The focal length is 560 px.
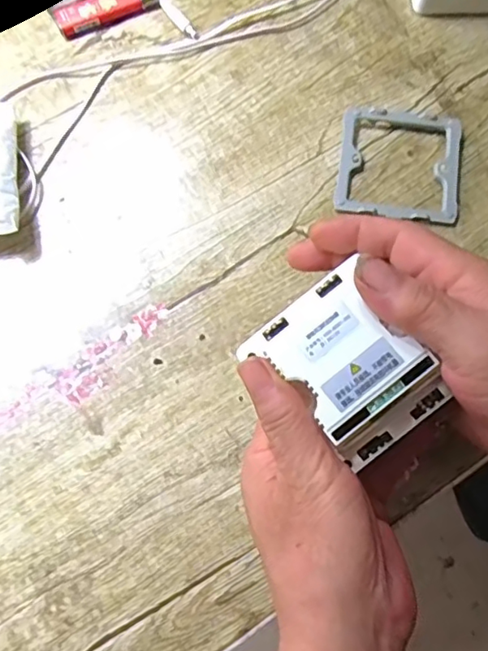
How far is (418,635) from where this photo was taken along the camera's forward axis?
732 millimetres

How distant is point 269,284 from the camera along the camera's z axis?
0.376 meters

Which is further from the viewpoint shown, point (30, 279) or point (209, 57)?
point (209, 57)

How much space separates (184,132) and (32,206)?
0.400 feet

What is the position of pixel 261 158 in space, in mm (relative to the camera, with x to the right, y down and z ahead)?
(12, -121, 408)

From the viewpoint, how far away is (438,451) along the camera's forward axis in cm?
33.9

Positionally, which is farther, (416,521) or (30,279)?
(416,521)

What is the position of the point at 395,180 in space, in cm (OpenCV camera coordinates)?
(10.8, -10.3, 39.8)

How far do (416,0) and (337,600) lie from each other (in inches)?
17.04

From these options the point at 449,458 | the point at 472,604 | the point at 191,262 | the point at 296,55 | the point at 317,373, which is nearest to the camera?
the point at 317,373

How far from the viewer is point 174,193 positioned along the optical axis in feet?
1.318

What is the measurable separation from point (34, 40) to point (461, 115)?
0.338 m

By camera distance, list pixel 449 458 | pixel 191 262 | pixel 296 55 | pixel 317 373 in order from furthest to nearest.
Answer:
pixel 296 55
pixel 191 262
pixel 449 458
pixel 317 373

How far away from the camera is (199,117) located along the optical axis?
42.1 centimetres

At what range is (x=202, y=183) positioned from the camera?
40.3 cm

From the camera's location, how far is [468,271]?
25.6 centimetres

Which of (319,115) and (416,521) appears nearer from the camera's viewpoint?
(319,115)

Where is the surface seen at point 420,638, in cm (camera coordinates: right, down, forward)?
(23.0, 40.8, 73.2)

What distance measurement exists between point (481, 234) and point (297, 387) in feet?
0.663

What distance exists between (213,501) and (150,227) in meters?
0.188

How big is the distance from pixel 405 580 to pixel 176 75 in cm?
37.8

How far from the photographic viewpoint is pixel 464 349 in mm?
234

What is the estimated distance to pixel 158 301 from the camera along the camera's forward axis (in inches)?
14.75
